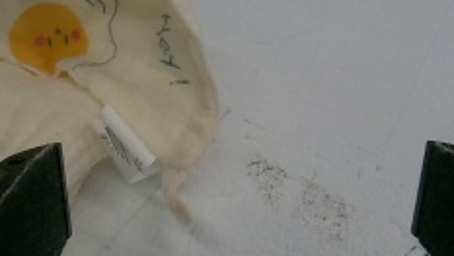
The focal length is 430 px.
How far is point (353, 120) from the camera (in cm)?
21.4
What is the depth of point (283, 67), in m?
0.245
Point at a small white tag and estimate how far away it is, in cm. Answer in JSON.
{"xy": [129, 143], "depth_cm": 18.1}
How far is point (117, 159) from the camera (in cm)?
18.7
